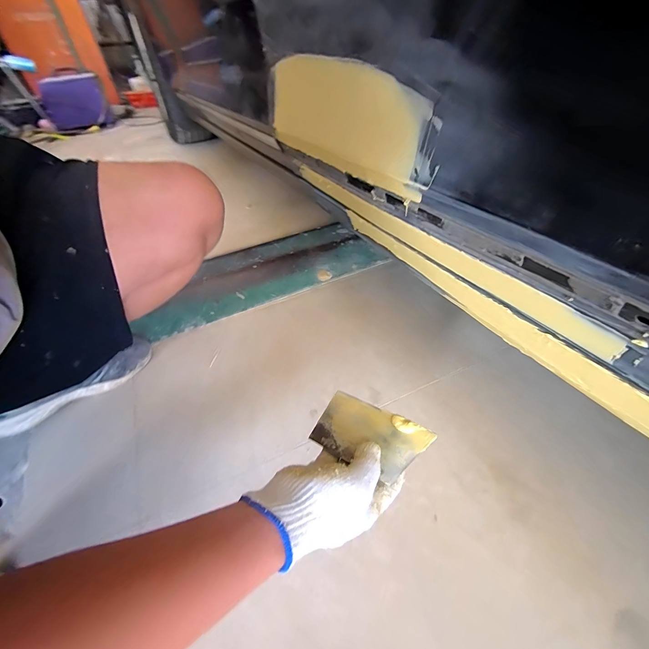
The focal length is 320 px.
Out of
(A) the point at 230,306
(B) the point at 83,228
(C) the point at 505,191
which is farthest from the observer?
(A) the point at 230,306

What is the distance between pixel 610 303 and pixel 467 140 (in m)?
0.169

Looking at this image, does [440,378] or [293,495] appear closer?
[293,495]

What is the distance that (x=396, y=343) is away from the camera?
2.201ft

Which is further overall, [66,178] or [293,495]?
[66,178]

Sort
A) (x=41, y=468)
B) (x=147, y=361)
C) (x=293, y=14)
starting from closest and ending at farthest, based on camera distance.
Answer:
(x=293, y=14)
(x=41, y=468)
(x=147, y=361)

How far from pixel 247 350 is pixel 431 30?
59.2cm

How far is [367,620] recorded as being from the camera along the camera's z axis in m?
0.361

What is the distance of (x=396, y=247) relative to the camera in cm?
45.2

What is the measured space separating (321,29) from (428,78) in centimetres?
18.7

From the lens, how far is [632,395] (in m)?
0.252

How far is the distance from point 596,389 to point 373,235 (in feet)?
1.106

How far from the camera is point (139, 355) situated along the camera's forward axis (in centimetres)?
63.2

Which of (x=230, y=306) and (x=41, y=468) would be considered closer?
(x=41, y=468)

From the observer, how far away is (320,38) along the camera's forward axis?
1.257 feet

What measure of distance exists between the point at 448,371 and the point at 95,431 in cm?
66.8

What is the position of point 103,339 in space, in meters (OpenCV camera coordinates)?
(-0.281, 0.019, 0.401)

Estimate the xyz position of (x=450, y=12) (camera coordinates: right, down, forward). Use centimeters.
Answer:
(9.6, -23.7, 24.1)

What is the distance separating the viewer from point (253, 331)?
726 millimetres

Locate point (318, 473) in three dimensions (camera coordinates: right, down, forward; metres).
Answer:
(-0.005, 0.139, 0.295)

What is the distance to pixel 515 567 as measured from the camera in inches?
15.61

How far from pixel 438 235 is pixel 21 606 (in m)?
0.418

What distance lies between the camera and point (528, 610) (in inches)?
14.39
